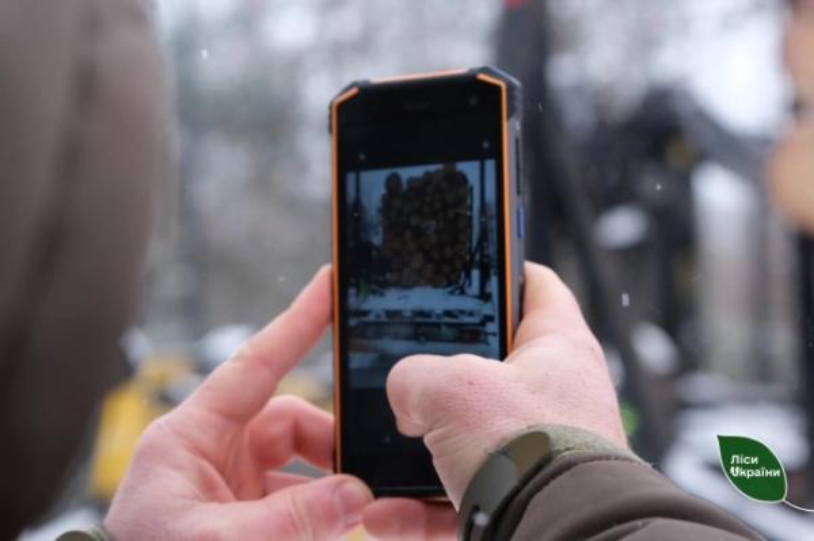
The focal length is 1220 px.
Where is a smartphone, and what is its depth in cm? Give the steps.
Pixel: (419, 247)
Endpoints: (379, 495), (448, 72)
Apparent size = √((448 - 379)² + (495 - 72)²) = 429 px
Actual size ≈ 15.5 cm
Depth = focal length · actual size / apparent size = 1220 · 15.5 / 429 = 44.1 cm
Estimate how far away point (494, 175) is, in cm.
43.1
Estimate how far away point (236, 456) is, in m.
0.453
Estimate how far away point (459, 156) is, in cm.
43.6
